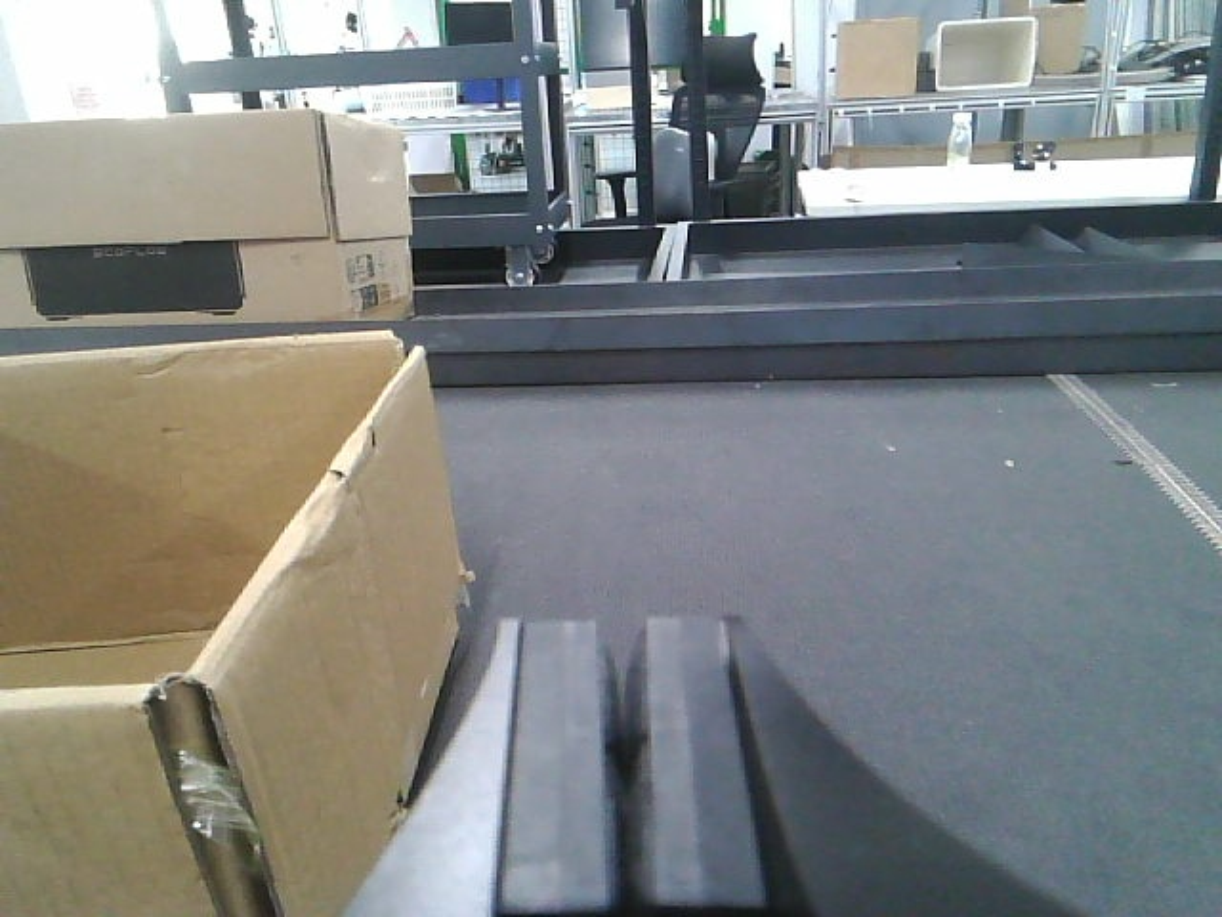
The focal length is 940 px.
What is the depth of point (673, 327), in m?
0.956
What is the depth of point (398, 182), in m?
1.152
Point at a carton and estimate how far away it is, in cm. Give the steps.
Position in the image: (243, 214)
Edge pixels: (202, 114), (206, 322)
Size in pixels = √((206 - 202)² + (322 - 114)²) = 208 px
Real size ≈ 21.8 cm
Distance from the camera = focal length × real size / size in pixels = 940 × 21.8 / 208 = 98.5 cm
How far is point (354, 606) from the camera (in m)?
0.383
